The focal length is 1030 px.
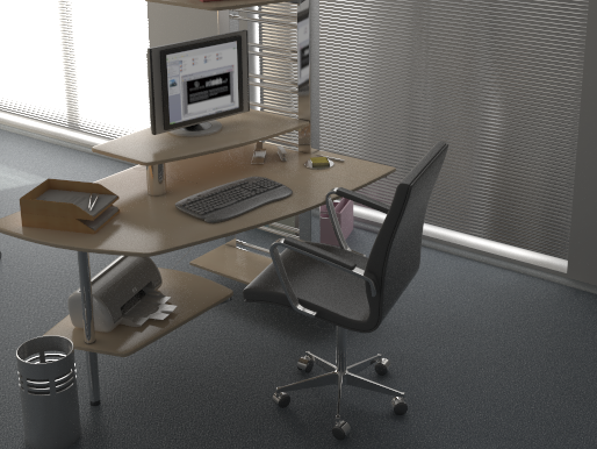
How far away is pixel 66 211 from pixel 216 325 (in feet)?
3.70

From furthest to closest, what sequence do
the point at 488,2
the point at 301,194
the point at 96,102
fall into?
the point at 96,102
the point at 488,2
the point at 301,194

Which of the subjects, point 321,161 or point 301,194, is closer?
point 301,194

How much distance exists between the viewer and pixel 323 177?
4.45 meters

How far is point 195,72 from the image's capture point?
439 centimetres

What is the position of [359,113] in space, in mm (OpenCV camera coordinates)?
(336, -611, 5641)

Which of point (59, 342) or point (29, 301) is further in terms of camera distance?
point (29, 301)

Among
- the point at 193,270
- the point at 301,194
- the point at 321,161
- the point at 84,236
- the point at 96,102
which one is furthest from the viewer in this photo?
the point at 96,102

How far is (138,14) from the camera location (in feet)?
21.6

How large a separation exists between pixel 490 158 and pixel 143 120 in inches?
98.7

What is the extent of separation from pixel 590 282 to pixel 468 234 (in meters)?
0.70

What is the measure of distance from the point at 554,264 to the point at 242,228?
197 centimetres

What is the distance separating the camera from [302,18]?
4506mm

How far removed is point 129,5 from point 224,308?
245 cm

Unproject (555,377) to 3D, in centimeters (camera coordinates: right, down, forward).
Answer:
(107, 63, 434)

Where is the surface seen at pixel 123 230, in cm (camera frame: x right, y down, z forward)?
(-67, 2, 393)

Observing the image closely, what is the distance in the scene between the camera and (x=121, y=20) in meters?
6.52

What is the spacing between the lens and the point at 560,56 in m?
4.83

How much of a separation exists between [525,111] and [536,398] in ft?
4.95

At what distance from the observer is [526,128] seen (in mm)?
5058

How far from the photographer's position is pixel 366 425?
4.04 m

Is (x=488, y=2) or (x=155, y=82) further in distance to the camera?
(x=488, y=2)

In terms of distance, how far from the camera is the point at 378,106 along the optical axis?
18.2 ft
